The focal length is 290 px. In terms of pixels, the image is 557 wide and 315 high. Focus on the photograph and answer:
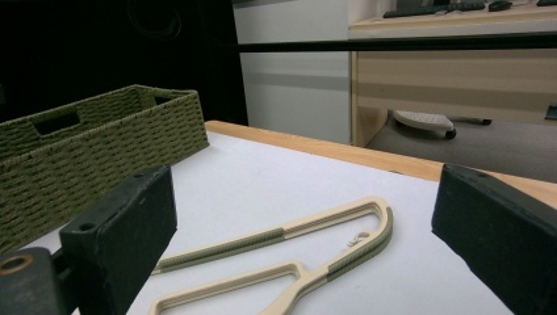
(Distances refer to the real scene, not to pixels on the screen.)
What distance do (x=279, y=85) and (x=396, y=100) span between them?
0.703 m

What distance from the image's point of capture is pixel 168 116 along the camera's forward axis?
53.2 cm

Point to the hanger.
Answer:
(263, 239)

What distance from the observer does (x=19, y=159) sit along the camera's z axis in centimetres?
37.2

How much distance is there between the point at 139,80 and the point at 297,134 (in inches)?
39.41

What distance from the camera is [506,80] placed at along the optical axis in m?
1.127

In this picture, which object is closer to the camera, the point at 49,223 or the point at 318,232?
the point at 318,232

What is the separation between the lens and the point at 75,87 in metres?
1.008

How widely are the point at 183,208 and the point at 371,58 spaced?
1.292 metres

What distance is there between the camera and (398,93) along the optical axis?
141.6 centimetres

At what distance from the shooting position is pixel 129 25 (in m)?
1.125

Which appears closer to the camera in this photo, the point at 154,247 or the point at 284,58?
the point at 154,247

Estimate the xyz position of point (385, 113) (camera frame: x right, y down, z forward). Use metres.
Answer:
(0.753, -0.305, 1.996)

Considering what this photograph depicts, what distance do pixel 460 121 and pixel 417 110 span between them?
2.500ft

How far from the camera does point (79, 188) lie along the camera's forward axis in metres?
0.431

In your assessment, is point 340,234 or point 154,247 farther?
point 340,234

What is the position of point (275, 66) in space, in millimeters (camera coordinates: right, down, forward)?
(-17, -556, 1745)

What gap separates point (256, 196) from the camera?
1.428ft
